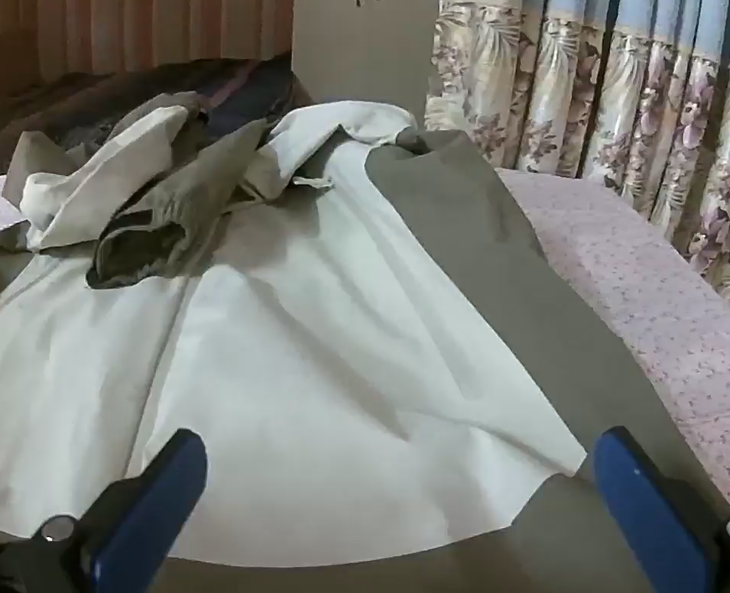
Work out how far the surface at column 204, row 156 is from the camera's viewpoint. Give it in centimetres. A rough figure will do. 39 centimetres from the camera.
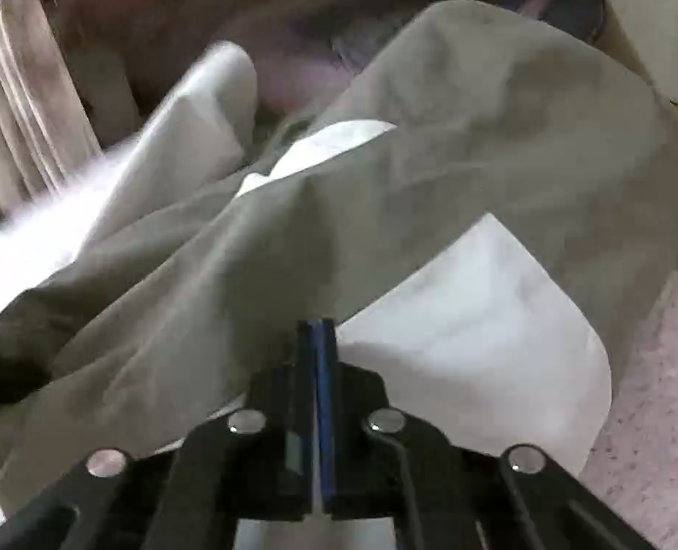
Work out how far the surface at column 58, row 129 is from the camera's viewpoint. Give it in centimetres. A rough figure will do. 112 centimetres from the camera.
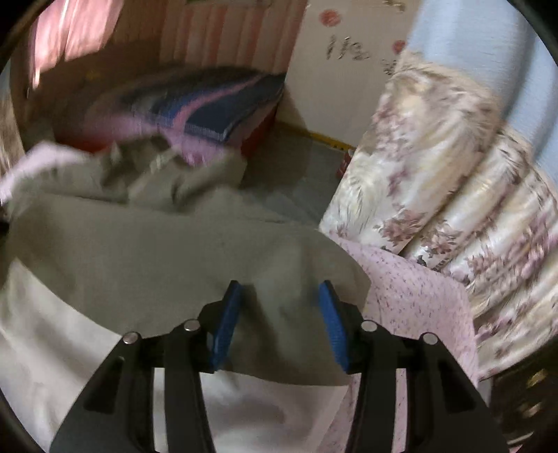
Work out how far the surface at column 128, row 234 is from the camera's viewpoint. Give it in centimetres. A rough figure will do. 13 centimetres from the camera.
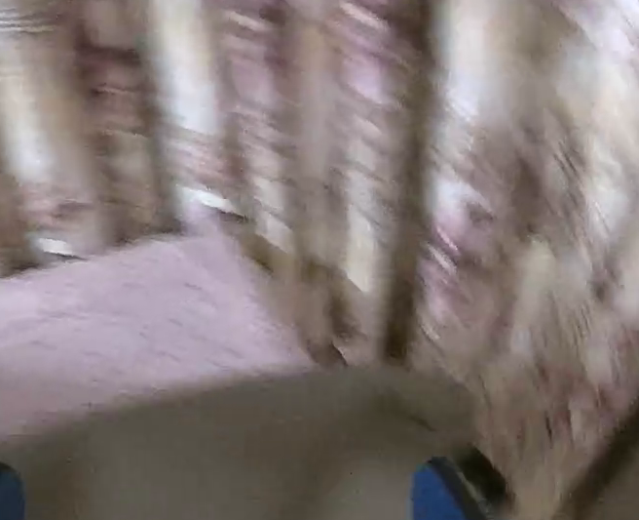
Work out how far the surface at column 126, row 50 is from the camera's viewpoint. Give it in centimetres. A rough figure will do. 37 centimetres from the camera.
